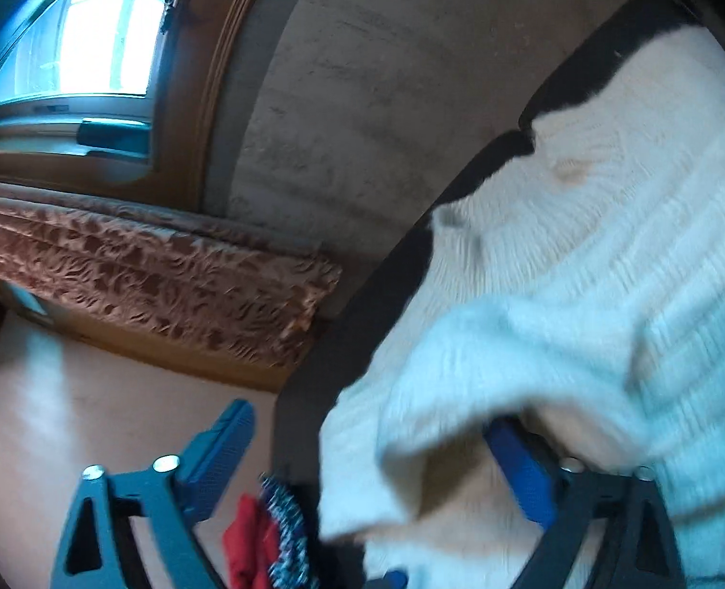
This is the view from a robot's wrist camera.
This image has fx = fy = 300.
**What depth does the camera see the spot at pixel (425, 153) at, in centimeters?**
47.6 cm

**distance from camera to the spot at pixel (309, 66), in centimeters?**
33.7 cm

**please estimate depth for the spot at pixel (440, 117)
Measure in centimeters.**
40.8 cm

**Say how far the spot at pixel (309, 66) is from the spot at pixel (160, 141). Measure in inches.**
11.9 in

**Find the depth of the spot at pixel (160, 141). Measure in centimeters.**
40.0 cm

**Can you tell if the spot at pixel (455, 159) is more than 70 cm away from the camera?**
no

